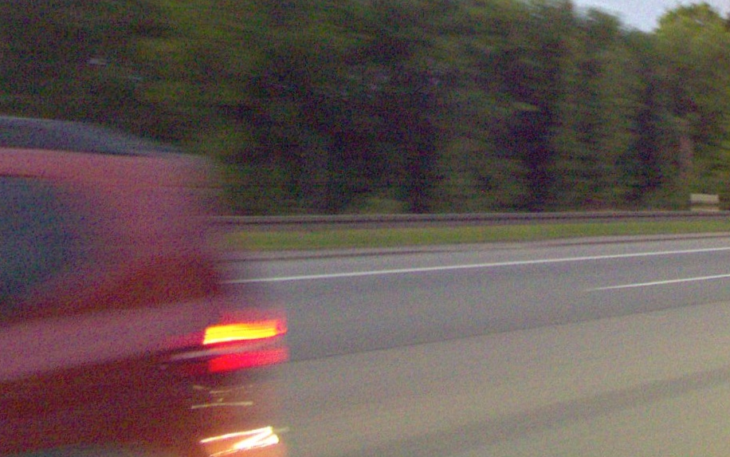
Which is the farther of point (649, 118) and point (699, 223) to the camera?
point (649, 118)

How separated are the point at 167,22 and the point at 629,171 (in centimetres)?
3409

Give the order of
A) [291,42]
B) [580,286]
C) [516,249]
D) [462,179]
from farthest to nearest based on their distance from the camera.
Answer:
[462,179], [291,42], [516,249], [580,286]

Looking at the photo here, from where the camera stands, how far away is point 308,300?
1064cm

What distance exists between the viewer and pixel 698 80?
55.9 meters

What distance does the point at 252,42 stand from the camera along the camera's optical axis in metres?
35.8

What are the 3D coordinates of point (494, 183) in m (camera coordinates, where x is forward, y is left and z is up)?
(45.04, -7.50, 2.49)

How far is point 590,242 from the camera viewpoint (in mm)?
20860

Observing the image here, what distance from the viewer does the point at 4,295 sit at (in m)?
2.30

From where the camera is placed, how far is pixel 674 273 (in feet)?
43.7

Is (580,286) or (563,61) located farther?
(563,61)

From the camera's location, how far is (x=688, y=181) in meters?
51.5

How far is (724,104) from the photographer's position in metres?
53.8

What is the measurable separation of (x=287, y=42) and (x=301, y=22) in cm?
178

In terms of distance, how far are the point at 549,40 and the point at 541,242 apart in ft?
117

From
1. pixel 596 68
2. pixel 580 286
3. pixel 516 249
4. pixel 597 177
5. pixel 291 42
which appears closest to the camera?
pixel 580 286

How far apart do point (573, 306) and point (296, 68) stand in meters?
30.9

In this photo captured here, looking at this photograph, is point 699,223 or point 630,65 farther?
point 630,65

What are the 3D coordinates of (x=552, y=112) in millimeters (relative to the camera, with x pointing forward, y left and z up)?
(56638, -13816, 8144)

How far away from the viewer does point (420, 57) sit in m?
44.0

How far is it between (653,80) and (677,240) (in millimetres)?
40465

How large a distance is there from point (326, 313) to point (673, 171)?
49.7 metres

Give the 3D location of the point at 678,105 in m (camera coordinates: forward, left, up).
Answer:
(58.69, -24.51, 9.21)
